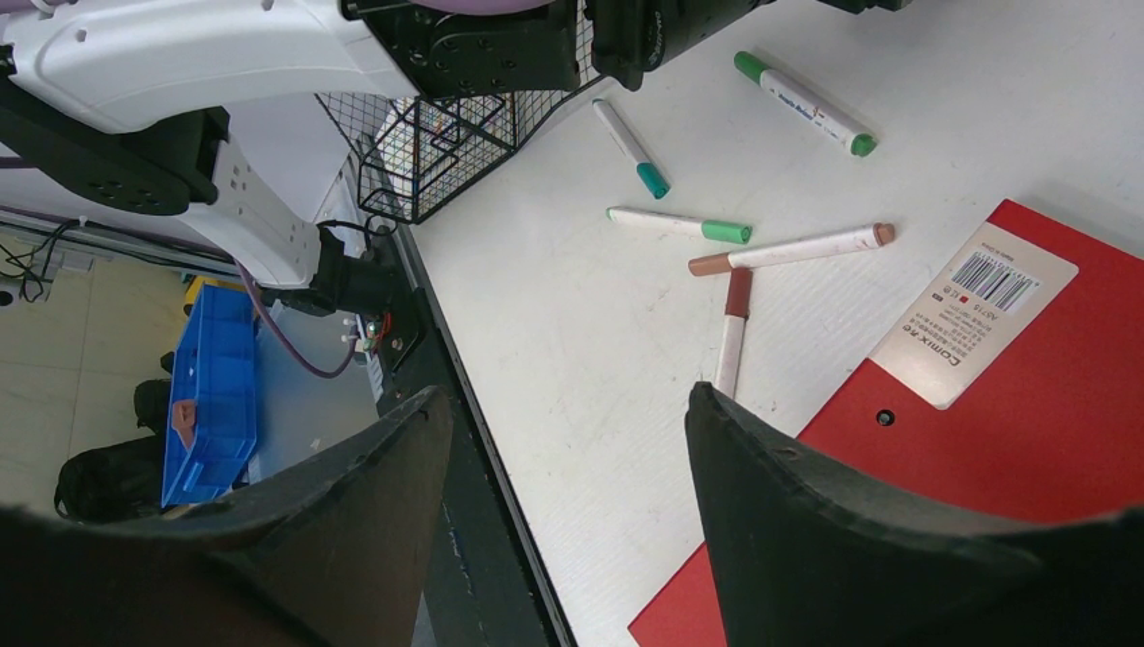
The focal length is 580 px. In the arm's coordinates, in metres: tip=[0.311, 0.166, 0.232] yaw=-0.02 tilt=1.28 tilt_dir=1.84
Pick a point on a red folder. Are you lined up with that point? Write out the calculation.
Red folder: at (1027, 454)
Where the gripper would land, going straight down: (861, 449)
Offset right in the picture ~ 0.071 m
Offset up in the picture ~ -0.008 m
Picture right, in the arm's axes = (cos(yaw), sin(yaw)) = (cos(-0.02), sin(-0.02)) = (1.000, -0.020)
Picture up, in the arm's axes = (-sin(yaw), cos(yaw)) = (0.020, 1.000)
Move = offset right * picture right + offset up * picture up = 0.071 * (1.000, -0.020) + (-0.008) * (0.020, 1.000) = (0.071, -0.009) m
Target = tip + move = (0.311, 0.166) + (0.071, -0.009) = (0.382, 0.157) m
Length of the move = sqrt(0.071**2 + (-0.009)**2) = 0.072 m
Lined up (within 0.02 m)? 0.072 >= 0.02, so no
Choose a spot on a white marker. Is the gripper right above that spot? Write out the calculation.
White marker: at (617, 128)
Where the gripper would land, going straight down: (861, 449)
Offset right in the picture ~ -0.145 m
Offset up in the picture ~ 0.258 m
Picture right, in the arm's axes = (cos(yaw), sin(yaw)) = (cos(-0.02), sin(-0.02)) = (1.000, -0.020)
Picture up, in the arm's axes = (-sin(yaw), cos(yaw)) = (0.020, 1.000)
Move = offset right * picture right + offset up * picture up = -0.145 * (1.000, -0.020) + 0.258 * (0.020, 1.000) = (-0.140, 0.261) m
Target = tip + move = (0.311, 0.166) + (-0.140, 0.261) = (0.171, 0.427) m
Length of the move = sqrt((-0.140)**2 + 0.261**2) = 0.296 m
Lined up (within 0.02 m)? 0.296 >= 0.02, so no
